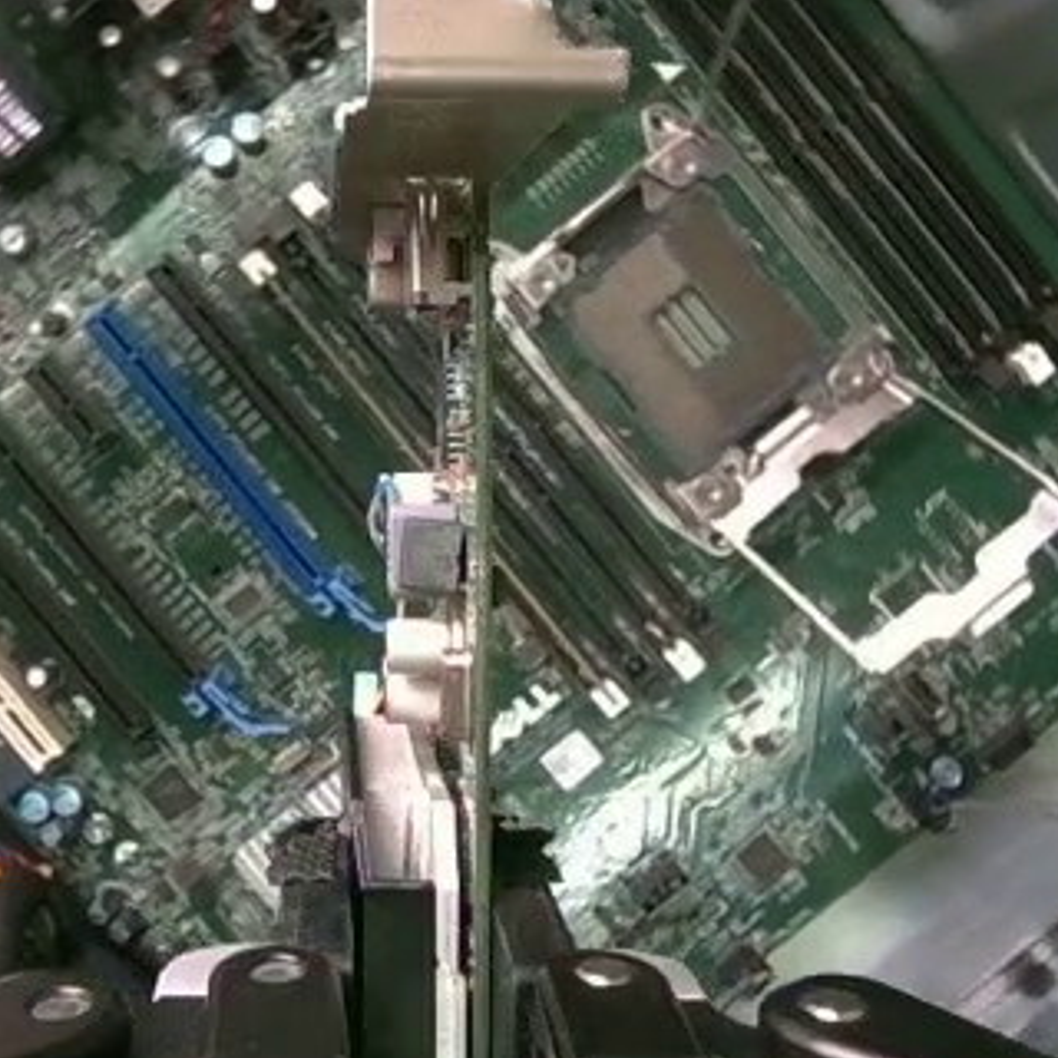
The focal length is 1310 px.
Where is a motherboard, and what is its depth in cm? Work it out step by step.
Location: (71, 490)
Opposite edges: (24, 830), (927, 74)
Apparent size = sqrt((927 - 24)^2 + (830 - 74)^2) = 1178 px
Actual size: about 30.7 cm
Distance = focal length * actual size / apparent size = 1310 * 30.7 / 1178 = 34.1 cm
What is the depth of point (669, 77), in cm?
33.7
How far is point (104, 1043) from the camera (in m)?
0.096
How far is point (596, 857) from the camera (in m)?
0.343
